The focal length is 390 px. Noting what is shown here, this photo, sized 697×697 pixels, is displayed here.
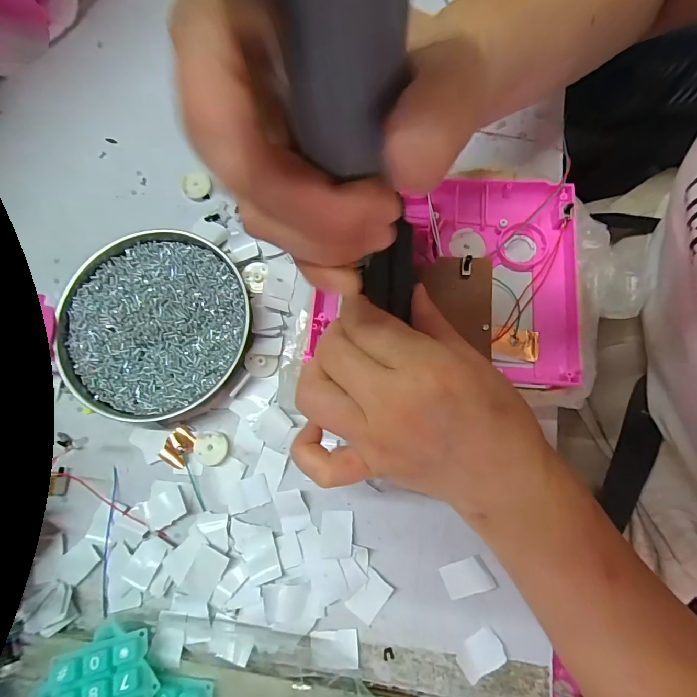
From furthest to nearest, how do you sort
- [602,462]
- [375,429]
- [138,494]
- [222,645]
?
[602,462] → [138,494] → [222,645] → [375,429]

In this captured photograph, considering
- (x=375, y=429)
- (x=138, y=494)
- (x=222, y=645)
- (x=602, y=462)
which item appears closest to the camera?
(x=375, y=429)

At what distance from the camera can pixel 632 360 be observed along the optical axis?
0.948 ft

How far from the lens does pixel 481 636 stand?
9.50 inches

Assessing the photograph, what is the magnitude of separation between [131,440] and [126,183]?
0.210m

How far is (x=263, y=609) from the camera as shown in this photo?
9.65 inches

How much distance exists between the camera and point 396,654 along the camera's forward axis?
0.244 meters

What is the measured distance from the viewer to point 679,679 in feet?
0.546

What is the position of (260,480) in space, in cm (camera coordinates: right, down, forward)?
(-6.0, 9.0, 26.9)

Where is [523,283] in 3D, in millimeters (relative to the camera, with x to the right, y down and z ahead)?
(115, -43, 258)

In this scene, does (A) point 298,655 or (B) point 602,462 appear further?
(B) point 602,462

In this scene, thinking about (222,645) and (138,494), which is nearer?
(222,645)

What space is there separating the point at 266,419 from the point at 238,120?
21.6 cm

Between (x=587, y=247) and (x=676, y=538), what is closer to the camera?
(x=587, y=247)

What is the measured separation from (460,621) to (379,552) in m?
0.063

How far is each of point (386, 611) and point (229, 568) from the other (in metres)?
0.104

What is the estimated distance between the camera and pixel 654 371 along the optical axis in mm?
261

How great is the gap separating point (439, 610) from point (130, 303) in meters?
0.294

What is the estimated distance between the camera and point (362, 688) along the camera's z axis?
23.6cm

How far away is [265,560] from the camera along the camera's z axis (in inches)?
9.94

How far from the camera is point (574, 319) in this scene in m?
0.249

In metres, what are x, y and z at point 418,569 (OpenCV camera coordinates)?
(0.045, 0.142, 0.254)

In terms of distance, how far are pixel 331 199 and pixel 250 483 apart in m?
0.214
